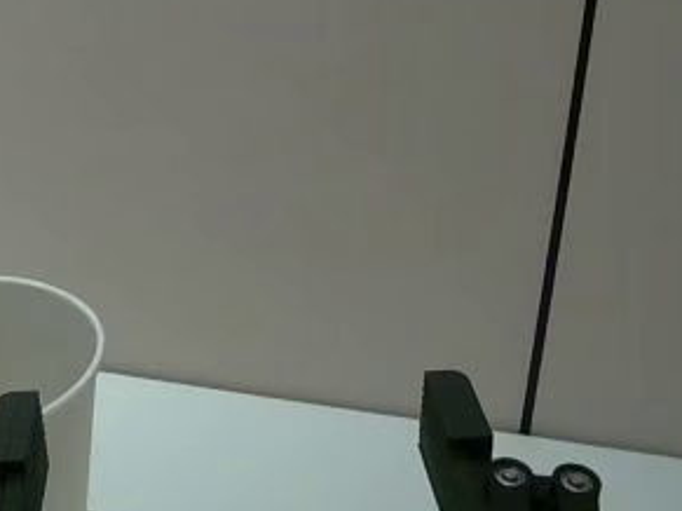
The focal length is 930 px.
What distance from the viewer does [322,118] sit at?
0.37 metres

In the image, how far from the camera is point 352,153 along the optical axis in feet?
1.24

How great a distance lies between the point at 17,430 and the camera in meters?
0.15

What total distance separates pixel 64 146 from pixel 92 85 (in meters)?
0.03

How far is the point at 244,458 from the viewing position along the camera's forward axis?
0.40 m

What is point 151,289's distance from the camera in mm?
424

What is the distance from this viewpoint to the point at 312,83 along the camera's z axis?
36.6 cm

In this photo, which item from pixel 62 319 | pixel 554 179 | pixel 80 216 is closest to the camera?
pixel 62 319

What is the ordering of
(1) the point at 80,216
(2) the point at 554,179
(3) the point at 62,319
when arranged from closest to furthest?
(3) the point at 62,319 < (2) the point at 554,179 < (1) the point at 80,216

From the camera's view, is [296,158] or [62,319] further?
[296,158]

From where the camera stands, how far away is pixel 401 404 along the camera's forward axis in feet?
1.41

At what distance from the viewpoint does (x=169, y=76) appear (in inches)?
14.66

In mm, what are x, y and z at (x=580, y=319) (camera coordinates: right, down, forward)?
(96, 25, 400)

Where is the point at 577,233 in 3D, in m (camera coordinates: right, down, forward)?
(0.092, -0.010, 0.382)

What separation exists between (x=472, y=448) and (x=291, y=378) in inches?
11.18

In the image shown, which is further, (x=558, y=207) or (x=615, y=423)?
(x=615, y=423)

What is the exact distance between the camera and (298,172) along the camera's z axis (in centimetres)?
38.6

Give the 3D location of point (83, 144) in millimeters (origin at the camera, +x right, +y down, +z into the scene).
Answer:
(-113, -48, 392)

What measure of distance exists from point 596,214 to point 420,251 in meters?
0.07

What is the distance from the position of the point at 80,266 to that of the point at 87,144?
62mm

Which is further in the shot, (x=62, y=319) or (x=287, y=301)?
(x=287, y=301)

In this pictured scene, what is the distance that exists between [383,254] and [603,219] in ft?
0.29

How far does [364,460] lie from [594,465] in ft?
0.31
